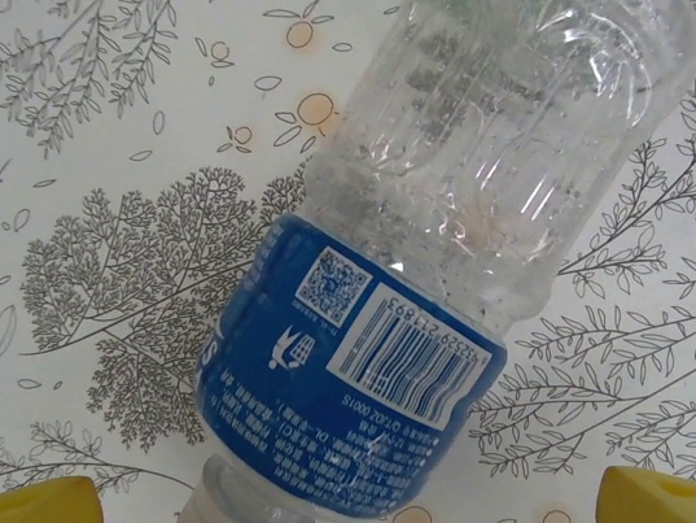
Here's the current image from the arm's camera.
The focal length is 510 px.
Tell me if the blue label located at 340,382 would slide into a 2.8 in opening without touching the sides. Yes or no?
Yes
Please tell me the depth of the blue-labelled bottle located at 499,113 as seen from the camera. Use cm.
15.0 cm
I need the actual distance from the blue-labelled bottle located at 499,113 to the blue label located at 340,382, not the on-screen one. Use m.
0.103 m
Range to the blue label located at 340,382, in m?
0.095 m
